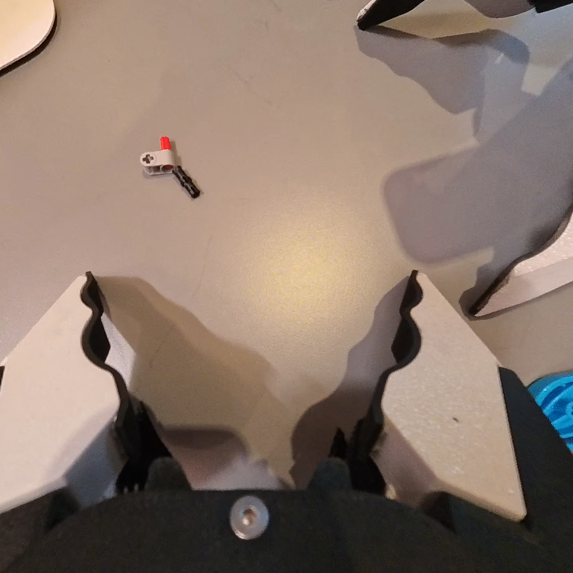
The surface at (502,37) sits 7.3 inches from the camera.
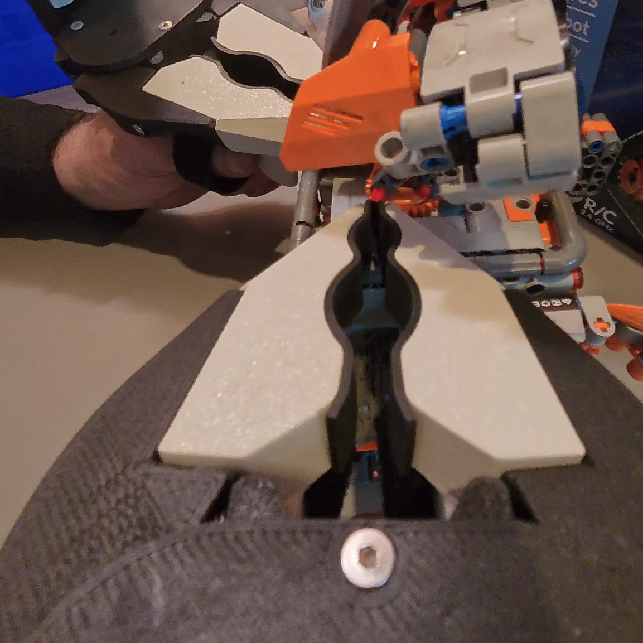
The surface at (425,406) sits 2.9 inches from the camera.
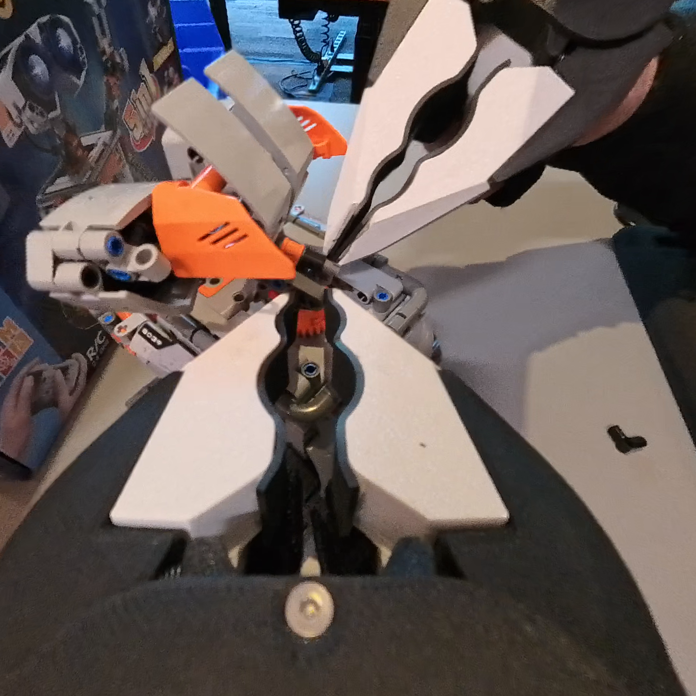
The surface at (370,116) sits 5.8 inches from the camera.
